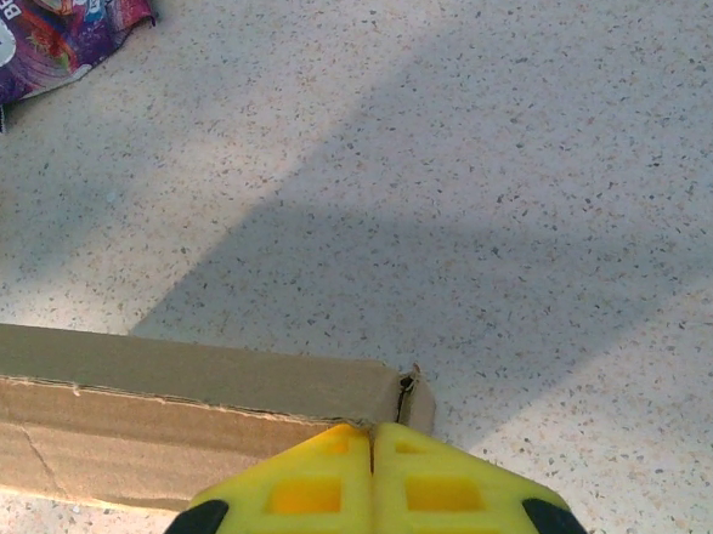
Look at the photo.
Is the distance from the camera to point (x=535, y=441) smaller than the distance from the camera to point (x=152, y=223)? Yes or no?
Answer: yes
ok so point (x=514, y=504) and point (x=510, y=407), which one is further away from the camera in this shot
Tell me briefly.
Answer: Point (x=510, y=407), I'd say.
Tell which is farther away: point (x=607, y=142) or point (x=11, y=70). Answer in a sentence.
Answer: Point (x=11, y=70) is the farther one.
What is the distance between the camera and point (x=456, y=271) in centimeters? Tell me briefly.
Answer: Depth: 26.4 centimetres.
distance point (x=11, y=70) and point (x=152, y=223)
In centimeters, please. Tell me briefly.
Answer: roughly 16.0 centimetres
Any idea how far point (x=535, y=441) is from point (x=510, y=407) in centimeters? Tell me briefly.
Answer: Around 1.9 centimetres, point to point.
Calculate the distance from point (x=607, y=142) to point (x=456, y=271). In centimeters, please. Tell me briefly.
Answer: approx 11.6 centimetres
